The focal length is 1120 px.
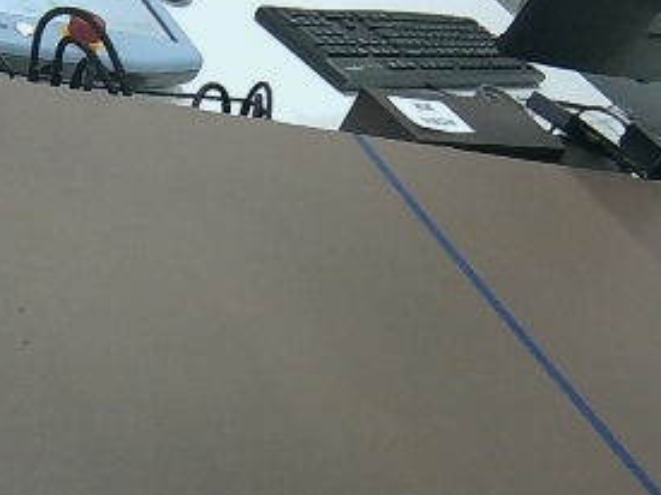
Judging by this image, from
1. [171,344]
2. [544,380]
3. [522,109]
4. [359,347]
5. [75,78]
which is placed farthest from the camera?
[522,109]

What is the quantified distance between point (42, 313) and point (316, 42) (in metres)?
0.751

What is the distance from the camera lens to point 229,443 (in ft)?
1.525

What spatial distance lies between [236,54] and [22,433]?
2.388 ft

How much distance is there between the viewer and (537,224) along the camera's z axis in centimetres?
81.6

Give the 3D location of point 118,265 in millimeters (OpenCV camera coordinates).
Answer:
(-101, 9, 528)

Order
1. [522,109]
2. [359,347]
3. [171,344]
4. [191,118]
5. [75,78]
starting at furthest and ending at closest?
[522,109] > [75,78] > [191,118] > [359,347] > [171,344]

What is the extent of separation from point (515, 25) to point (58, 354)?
64.0 cm

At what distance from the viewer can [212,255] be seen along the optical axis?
0.576m

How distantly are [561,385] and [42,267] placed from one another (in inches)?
12.12

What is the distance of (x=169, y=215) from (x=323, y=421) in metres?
0.148

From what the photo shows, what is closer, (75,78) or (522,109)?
(75,78)

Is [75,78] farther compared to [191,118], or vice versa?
[75,78]

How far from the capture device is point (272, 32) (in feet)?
3.882

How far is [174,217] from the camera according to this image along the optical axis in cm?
58.8

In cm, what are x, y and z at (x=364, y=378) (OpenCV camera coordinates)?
(1.6, 6.5, 55.4)

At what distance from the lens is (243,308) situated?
550 mm

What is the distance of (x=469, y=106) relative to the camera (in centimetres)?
107.8

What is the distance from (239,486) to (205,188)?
8.84 inches

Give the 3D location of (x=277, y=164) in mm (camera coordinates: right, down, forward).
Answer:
(-33, -51, 695)

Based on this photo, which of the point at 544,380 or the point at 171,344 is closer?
the point at 171,344

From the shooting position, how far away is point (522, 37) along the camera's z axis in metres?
0.993

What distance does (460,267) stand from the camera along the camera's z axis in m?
0.701
